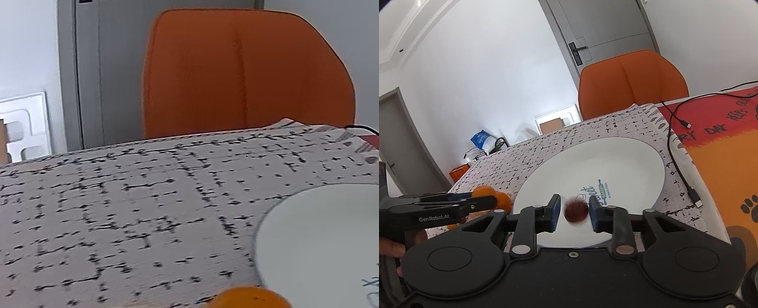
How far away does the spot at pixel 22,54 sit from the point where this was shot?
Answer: around 1462mm
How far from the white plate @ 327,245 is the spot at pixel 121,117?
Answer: around 1473mm
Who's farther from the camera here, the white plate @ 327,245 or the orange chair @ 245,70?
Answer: the orange chair
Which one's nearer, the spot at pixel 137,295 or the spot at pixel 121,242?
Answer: the spot at pixel 137,295
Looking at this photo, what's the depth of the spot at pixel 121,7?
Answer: around 1507mm
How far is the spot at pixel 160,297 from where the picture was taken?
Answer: around 243mm
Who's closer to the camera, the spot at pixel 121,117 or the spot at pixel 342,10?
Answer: the spot at pixel 342,10
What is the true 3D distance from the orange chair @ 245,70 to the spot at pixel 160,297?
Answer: around 624mm
